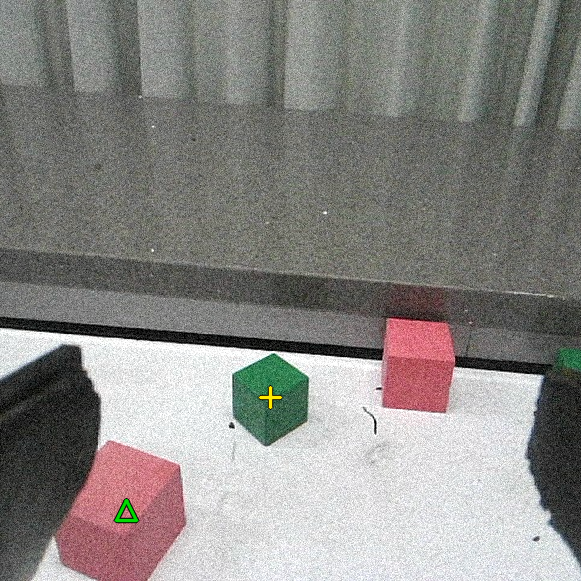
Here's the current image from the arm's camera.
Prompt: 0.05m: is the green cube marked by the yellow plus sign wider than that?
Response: yes

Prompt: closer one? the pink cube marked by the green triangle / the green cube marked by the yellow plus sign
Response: the pink cube

